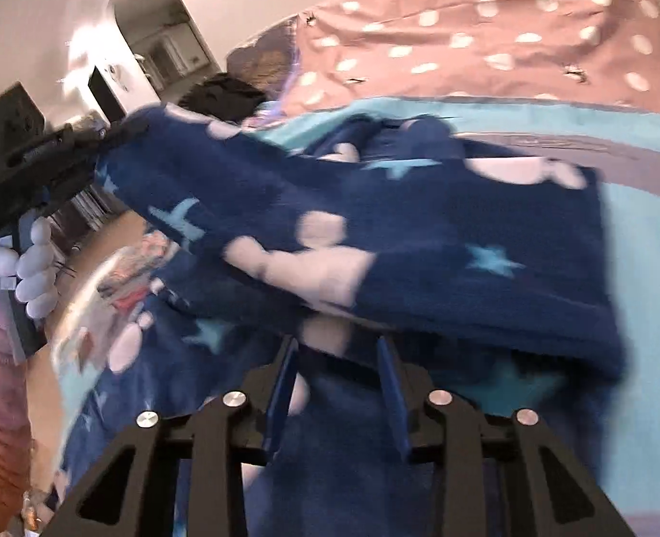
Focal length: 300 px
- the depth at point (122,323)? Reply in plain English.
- That's 21.4in.
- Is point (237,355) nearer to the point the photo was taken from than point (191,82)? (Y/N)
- Y.
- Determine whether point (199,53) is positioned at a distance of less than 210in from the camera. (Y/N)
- Y.
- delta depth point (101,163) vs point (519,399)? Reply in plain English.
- 2.7in.
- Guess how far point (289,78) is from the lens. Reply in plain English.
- 40.3in.
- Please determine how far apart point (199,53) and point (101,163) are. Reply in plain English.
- Close to 161.3in.
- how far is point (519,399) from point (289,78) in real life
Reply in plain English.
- Just about 50.1in.
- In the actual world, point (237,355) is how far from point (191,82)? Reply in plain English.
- Somewhere around 162.7in.
